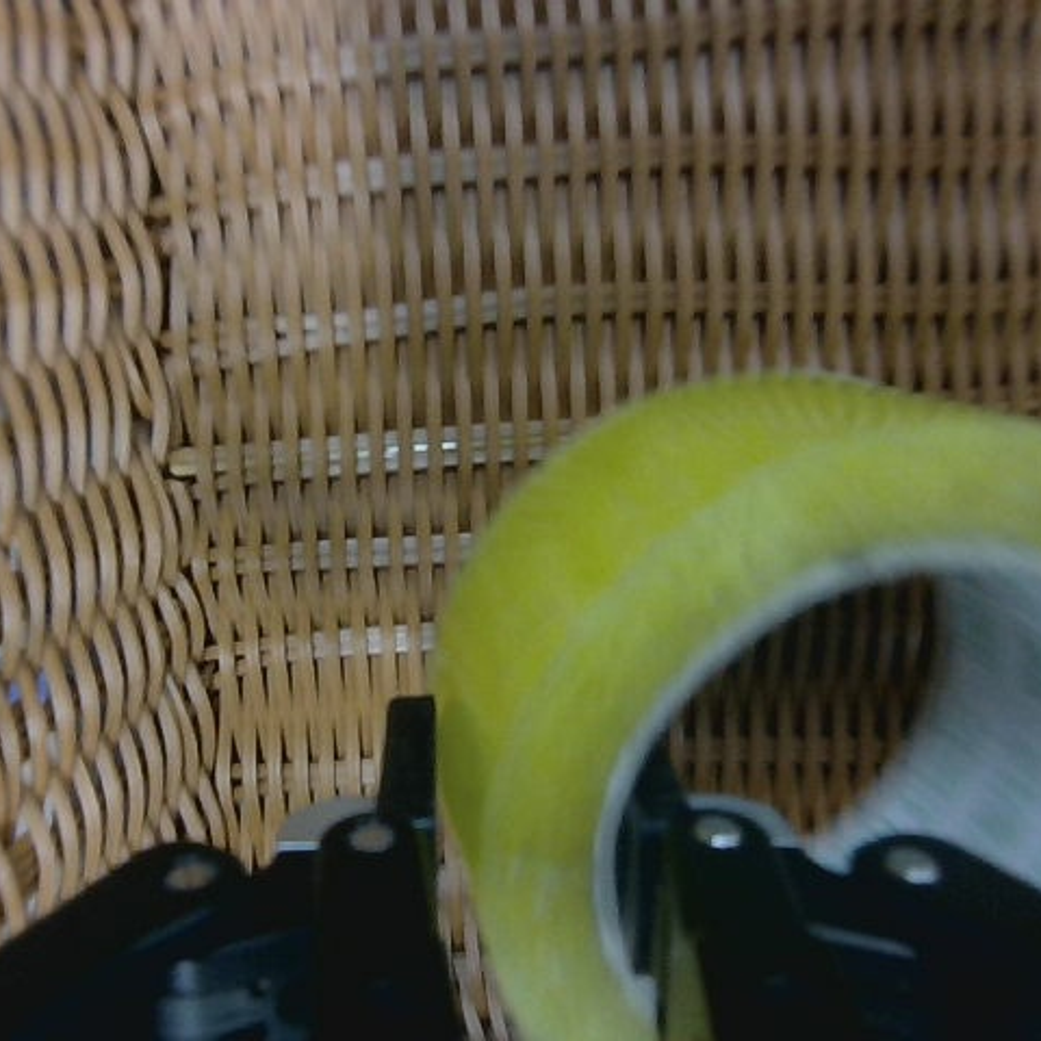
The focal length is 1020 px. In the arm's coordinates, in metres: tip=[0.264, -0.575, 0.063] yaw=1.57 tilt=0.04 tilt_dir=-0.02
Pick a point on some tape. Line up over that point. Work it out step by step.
Tape: at (603, 564)
Going straight down, the gripper lands at: (518, 763)
Offset right in the picture ≈ 0.012 m
Offset up in the picture ≈ 0.035 m
Picture right, in the arm's axes = (cos(yaw), sin(yaw)) = (cos(1.57), sin(1.57)) = (0.001, 1.000)
Picture up, in the arm's axes = (-sin(yaw), cos(yaw)) = (-1.000, 0.001)
Move = offset right × picture right + offset up × picture up = 0.012 × (0.001, 1.000) + 0.035 × (-1.000, 0.001) = (-0.035, 0.012) m
New position = tip + move = (0.264, -0.575) + (-0.035, 0.012) = (0.229, -0.563) m
Length of the move = √((-0.035)² + 0.012²) = 0.037 m
Lined up to begin with (within 0.02 m)? 0.037 ≥ 0.02, so no
